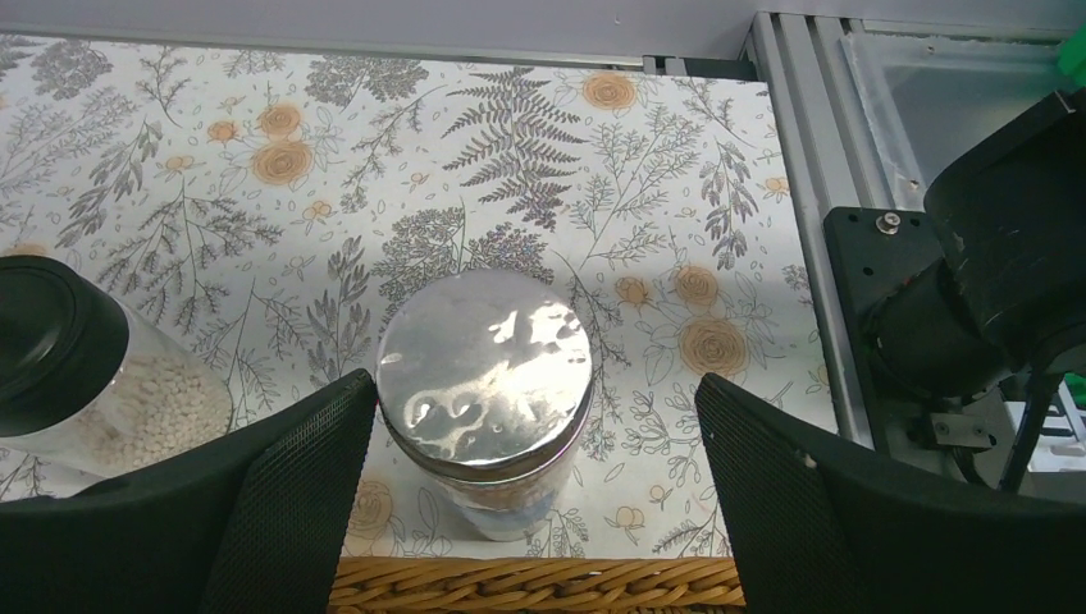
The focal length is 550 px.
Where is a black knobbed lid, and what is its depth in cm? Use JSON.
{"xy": [62, 319], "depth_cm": 19.0}
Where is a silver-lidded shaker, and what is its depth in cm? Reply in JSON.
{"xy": [484, 354], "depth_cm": 14.2}
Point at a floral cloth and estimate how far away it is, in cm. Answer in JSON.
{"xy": [261, 186], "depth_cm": 36.0}
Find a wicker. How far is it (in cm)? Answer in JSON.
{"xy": [382, 585], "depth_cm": 19.4}
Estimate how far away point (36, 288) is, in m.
0.193
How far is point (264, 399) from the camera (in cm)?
29.0
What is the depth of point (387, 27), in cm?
48.7
